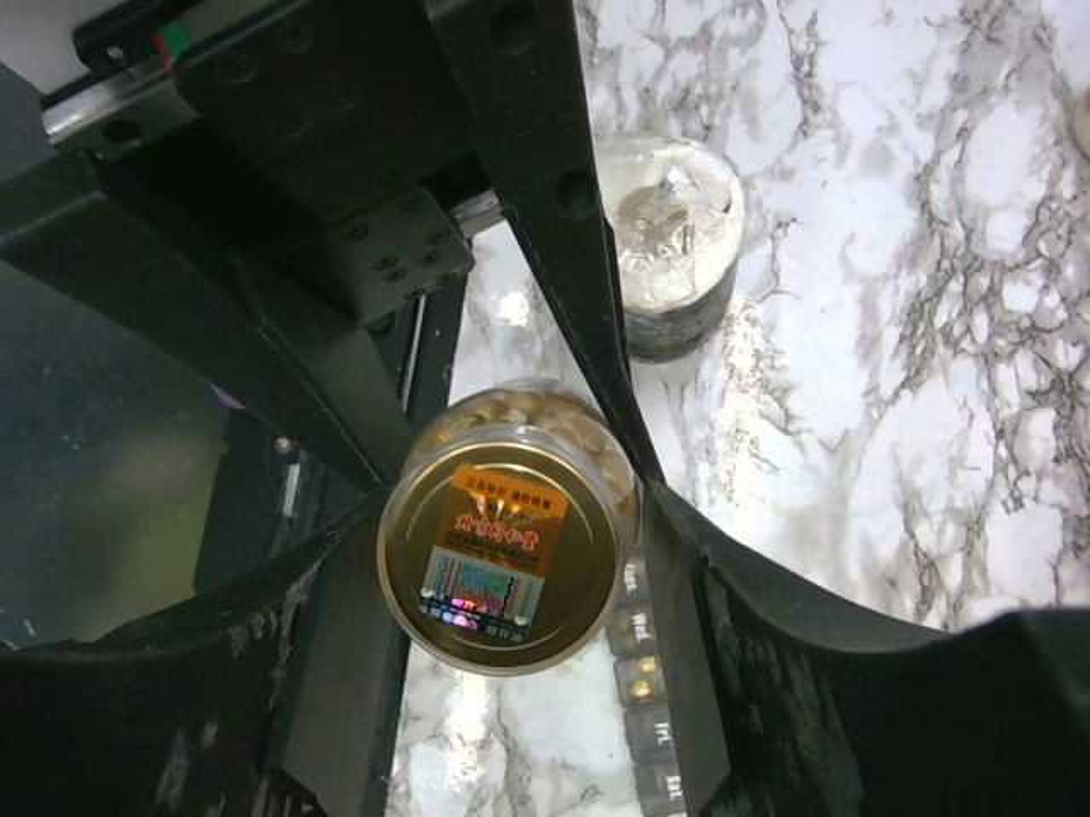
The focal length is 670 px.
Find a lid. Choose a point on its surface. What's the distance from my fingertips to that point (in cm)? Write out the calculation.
Where the fingertips would meet: pixel (522, 500), depth ~ 14.9 cm
Lid: pixel (498, 535), depth ~ 10.6 cm
Ahead = object depth - fingertip depth = 10.6 - 14.9 = -4.3 cm
Right of the fingertips ~ -0.2 cm
Down from the fingertips ~ 0.0 cm
Distance = sqrt(ahead**2 + right**2 + down**2) = sqrt((-4.3)**2 + (-0.2)**2 + 0.0**2) = 4.3 cm
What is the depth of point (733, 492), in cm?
41.7
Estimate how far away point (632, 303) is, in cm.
34.5
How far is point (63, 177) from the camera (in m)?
0.10
